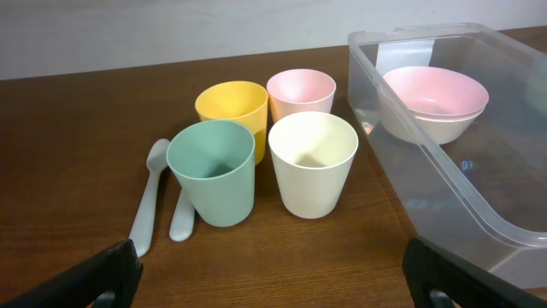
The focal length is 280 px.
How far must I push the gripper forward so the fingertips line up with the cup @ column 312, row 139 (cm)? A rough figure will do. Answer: 19
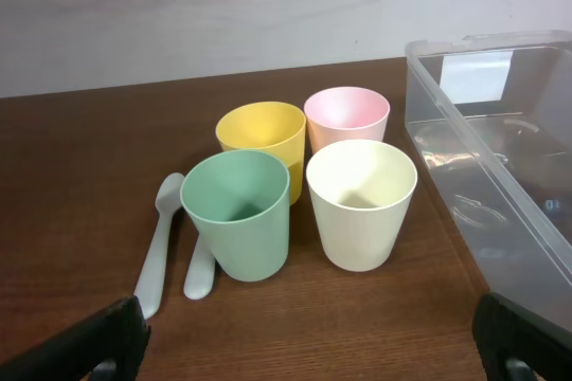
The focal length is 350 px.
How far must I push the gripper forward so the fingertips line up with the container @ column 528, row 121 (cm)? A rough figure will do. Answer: 35
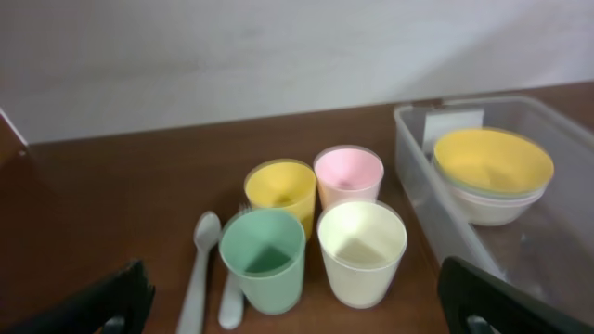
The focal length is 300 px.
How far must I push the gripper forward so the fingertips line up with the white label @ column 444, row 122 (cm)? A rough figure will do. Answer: 33
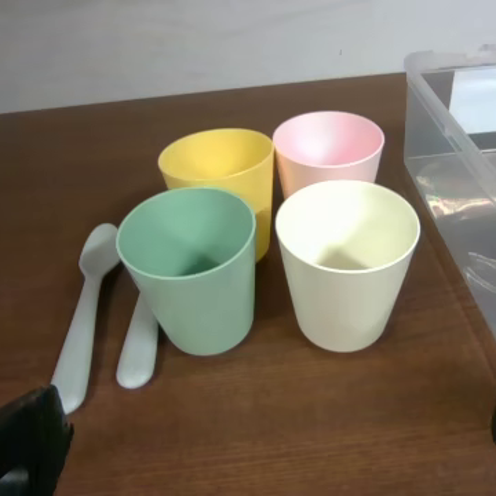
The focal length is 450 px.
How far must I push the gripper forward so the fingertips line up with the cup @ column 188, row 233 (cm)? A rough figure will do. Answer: 18
